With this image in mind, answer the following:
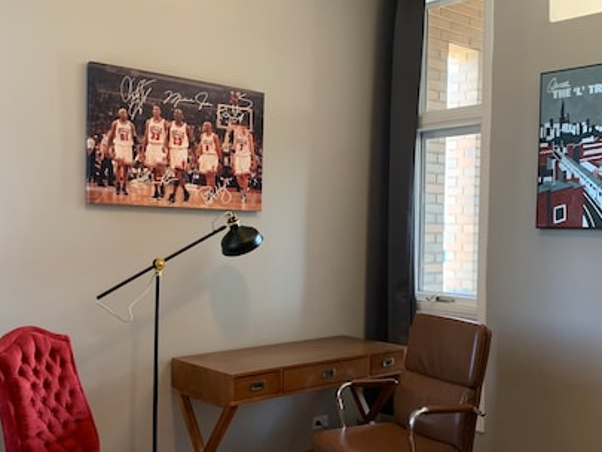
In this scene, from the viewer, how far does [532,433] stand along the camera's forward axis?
3569 millimetres

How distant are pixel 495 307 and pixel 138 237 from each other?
6.21 ft

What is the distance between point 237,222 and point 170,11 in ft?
3.50

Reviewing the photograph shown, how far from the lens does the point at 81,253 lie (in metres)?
3.27

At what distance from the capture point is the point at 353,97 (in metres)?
4.30

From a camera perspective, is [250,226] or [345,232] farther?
[345,232]

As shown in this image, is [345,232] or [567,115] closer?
[567,115]

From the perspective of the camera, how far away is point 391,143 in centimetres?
426

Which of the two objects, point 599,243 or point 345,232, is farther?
point 345,232

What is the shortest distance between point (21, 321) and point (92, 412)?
0.53 meters

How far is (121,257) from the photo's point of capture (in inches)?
134

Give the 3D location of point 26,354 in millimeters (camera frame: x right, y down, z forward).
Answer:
(-1029, 487, 2756)

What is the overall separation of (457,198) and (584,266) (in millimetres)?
1012

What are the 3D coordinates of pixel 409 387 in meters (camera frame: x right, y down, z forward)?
(0.54, 0.80, 3.45)

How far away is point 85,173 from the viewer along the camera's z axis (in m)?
3.28

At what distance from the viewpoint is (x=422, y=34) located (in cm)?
419

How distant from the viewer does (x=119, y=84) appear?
336cm

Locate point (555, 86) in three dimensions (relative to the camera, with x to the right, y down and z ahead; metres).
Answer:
(1.27, -0.70, 3.52)

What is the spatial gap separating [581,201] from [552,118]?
461 mm

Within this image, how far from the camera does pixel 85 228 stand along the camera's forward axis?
3286mm

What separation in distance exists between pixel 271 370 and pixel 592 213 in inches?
67.0
